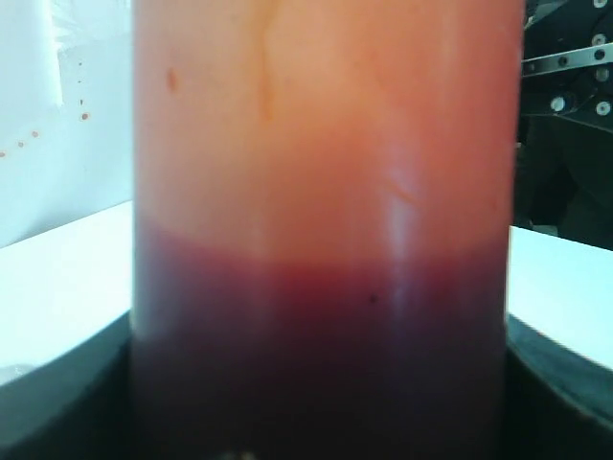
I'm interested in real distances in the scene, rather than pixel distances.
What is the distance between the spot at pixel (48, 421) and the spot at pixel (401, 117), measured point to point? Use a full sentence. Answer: The vector from the spot at pixel (48, 421) to the spot at pixel (401, 117) has a length of 6.7 centimeters.
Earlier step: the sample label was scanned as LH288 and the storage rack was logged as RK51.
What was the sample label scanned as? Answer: The sample label was scanned as LH288.
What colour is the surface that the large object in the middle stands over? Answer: White
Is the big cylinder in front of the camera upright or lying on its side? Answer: Upright
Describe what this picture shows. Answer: A large reddish-orange cylinder, darker towards the bottom, fills the middle of the view very close to the camera, with a white surface behind it and dark metal machinery at the upper right.
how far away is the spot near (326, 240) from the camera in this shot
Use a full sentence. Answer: By my estimate, the spot near (326, 240) is 7.1 centimeters from the camera.
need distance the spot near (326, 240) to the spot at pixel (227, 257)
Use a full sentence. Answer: Going straight from the spot near (326, 240) to the spot at pixel (227, 257) covers 1.6 centimeters.
